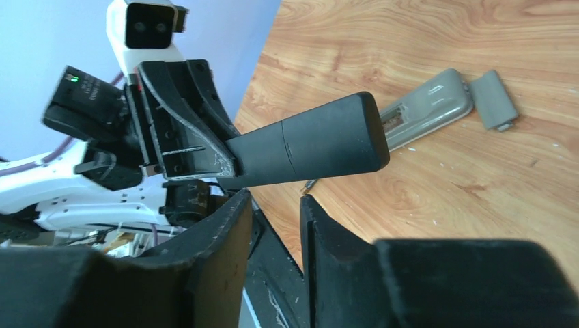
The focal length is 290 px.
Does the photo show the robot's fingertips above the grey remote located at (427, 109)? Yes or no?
No.
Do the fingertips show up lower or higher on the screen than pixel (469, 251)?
The fingertips are higher in the image.
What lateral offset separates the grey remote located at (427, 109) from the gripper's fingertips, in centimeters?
Maybe 14.0 centimeters to the right.
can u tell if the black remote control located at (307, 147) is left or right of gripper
Easy: right.
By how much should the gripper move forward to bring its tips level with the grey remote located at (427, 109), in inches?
Still 5.3 inches.
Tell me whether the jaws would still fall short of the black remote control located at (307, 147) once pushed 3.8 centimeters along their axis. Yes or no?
No.
